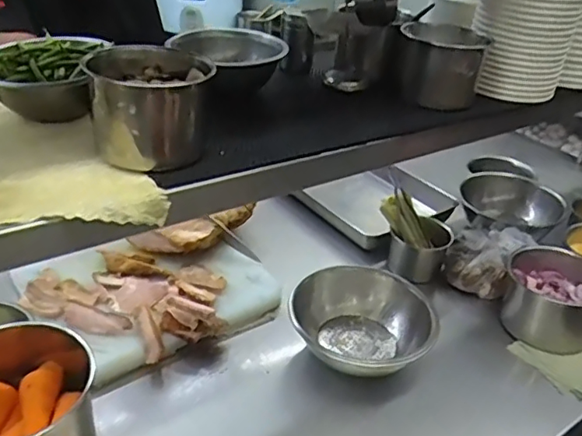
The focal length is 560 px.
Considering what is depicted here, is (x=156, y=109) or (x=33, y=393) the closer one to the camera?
(x=156, y=109)

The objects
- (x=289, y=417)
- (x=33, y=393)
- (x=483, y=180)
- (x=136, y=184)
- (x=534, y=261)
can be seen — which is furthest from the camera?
(x=483, y=180)

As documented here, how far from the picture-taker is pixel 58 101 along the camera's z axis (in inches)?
24.20

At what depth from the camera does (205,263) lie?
1.066 meters

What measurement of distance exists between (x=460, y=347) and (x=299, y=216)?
1.467 feet

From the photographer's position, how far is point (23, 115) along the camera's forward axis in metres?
0.609

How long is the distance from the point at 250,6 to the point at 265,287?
70.79 inches

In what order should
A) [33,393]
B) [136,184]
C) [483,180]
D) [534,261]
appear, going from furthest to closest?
1. [483,180]
2. [534,261]
3. [33,393]
4. [136,184]

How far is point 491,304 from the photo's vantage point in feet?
3.500

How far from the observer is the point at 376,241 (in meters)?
1.137

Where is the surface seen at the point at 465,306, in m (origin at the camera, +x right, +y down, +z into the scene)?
(0.333, 0.169, 1.069)

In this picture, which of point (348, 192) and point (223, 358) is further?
point (348, 192)

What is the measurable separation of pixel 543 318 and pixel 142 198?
29.40 inches

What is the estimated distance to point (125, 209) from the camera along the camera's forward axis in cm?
49.2

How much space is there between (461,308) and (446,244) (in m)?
0.133

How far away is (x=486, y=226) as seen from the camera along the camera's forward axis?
46.40 inches

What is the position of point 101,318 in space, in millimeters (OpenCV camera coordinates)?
(-299, 158, 883)

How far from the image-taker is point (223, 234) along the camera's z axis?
1.083 meters

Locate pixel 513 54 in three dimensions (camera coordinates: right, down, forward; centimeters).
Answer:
(30.6, -22.6, 77.2)

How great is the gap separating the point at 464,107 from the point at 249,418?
538 millimetres

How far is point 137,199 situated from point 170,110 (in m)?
0.091

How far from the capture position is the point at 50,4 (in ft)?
3.454

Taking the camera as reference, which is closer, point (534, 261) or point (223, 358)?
point (223, 358)
